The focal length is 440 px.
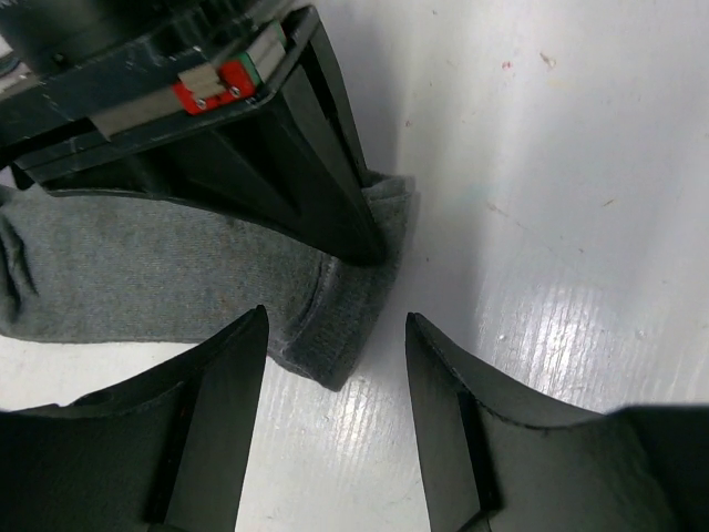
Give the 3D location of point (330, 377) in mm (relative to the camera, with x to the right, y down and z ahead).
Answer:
(-9, 45, 179)

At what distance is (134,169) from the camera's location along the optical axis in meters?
0.135

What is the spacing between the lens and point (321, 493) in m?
0.193

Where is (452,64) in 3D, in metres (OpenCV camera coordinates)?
(0.040, -0.081, 0.171)

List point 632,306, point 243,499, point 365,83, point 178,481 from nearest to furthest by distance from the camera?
1. point 178,481
2. point 632,306
3. point 365,83
4. point 243,499

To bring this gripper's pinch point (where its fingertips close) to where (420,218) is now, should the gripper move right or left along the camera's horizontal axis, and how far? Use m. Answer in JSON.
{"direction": "right", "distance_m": 0.033}

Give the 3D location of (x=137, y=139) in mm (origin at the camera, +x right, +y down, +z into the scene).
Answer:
(-57, -34, 114)

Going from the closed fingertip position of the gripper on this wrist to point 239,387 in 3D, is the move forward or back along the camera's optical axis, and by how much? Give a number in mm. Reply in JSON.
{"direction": "back", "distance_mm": 36}

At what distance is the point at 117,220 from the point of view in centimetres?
20.4

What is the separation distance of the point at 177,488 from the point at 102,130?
91 mm

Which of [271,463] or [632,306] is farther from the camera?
[271,463]

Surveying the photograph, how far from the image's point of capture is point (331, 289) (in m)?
0.179

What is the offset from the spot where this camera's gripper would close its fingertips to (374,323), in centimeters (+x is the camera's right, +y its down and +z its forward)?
(1.5, 0.5, 3.4)

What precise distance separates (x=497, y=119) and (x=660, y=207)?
0.220ft

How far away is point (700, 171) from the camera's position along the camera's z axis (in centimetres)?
15.1

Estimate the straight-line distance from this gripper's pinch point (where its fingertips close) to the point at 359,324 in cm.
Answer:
2.9

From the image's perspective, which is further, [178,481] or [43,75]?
[43,75]

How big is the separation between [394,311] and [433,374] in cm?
8.0

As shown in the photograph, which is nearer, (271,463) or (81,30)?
(81,30)

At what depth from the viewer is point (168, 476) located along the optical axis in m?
0.072

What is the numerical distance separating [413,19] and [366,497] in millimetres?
201

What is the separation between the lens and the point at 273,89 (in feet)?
0.342

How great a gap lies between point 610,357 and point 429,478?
0.320 feet

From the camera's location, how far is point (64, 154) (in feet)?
0.420

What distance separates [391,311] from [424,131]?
0.075 m

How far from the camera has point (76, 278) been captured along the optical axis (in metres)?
0.209

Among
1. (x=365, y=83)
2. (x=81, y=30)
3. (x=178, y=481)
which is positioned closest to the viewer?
(x=178, y=481)
